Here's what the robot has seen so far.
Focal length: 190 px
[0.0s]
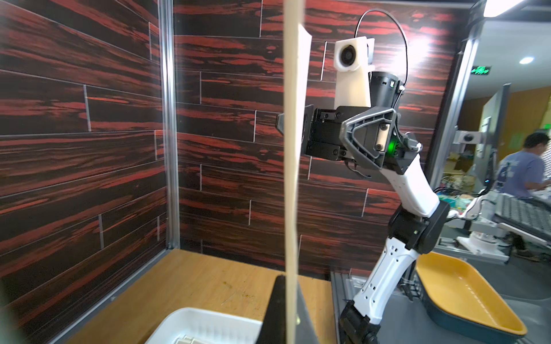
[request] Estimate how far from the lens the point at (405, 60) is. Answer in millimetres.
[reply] ~616 mm.
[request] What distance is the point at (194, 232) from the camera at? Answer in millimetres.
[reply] ~856 mm.
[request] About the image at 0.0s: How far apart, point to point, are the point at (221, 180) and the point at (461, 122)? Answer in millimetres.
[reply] ~860 mm.
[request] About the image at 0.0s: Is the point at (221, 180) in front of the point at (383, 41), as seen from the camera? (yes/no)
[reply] No.
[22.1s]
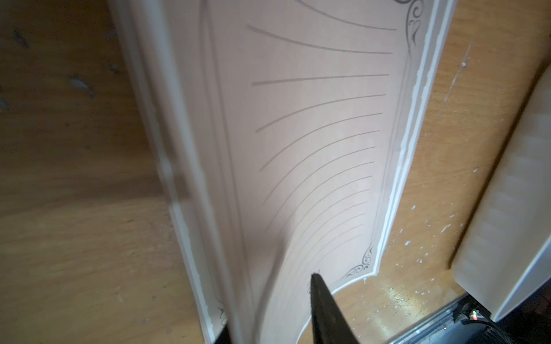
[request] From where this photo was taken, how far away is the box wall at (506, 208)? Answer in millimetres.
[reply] ~235 mm.
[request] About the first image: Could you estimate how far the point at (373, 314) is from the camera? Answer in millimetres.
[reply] ~460 mm.
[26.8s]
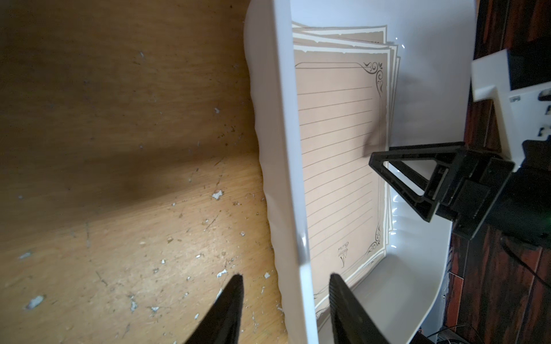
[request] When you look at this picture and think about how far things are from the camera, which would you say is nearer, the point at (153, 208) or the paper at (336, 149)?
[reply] The point at (153, 208).
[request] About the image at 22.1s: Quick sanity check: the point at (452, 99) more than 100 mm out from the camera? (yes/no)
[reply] Yes.
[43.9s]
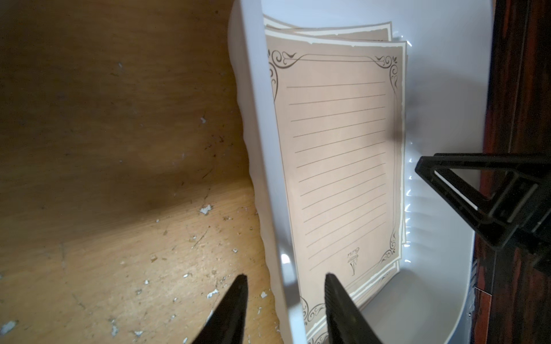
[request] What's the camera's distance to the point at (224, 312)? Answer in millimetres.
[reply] ~73 mm.
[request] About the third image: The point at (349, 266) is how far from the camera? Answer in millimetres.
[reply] ~250 mm.
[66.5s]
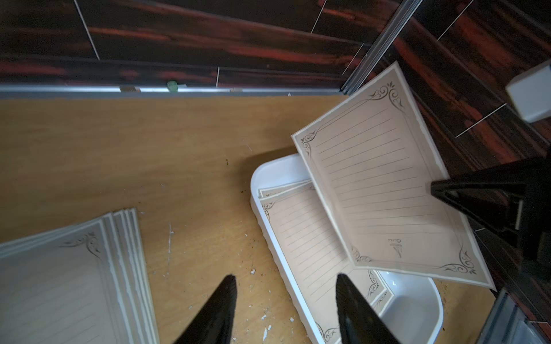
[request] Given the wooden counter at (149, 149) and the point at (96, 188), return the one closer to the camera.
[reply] The point at (96, 188).
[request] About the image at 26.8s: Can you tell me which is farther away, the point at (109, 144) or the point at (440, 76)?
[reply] The point at (440, 76).
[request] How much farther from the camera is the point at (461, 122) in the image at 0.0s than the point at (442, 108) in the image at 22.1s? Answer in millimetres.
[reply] 454 mm.
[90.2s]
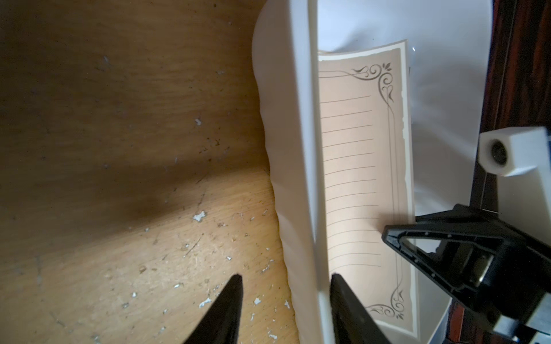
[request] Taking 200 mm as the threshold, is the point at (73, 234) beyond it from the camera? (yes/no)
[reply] No.
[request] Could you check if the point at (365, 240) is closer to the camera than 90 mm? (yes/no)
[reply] No.
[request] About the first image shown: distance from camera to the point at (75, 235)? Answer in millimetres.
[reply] ~502 mm.
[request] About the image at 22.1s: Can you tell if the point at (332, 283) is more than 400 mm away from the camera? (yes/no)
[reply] No.
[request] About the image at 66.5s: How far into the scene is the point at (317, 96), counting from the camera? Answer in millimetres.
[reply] ~640 mm.
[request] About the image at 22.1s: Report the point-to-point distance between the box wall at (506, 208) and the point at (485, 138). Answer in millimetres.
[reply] ~93 mm.
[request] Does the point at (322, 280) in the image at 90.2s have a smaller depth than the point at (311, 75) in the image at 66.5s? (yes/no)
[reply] Yes.
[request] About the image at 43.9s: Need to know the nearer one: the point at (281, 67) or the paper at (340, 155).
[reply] The point at (281, 67).
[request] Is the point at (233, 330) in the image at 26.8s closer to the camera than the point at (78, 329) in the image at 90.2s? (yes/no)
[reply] Yes.
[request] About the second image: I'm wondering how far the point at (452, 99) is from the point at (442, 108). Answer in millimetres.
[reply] ~13 mm.
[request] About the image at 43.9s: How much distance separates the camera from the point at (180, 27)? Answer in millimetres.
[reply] ~111 mm.
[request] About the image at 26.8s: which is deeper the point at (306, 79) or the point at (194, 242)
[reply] The point at (306, 79).
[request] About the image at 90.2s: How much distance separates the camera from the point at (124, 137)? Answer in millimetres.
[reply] ~98 mm.
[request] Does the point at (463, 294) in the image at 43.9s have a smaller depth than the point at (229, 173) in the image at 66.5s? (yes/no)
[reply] Yes.
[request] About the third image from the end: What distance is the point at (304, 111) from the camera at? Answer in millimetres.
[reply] ~155 mm.
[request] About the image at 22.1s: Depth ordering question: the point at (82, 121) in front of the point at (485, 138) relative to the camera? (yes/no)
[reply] Yes.
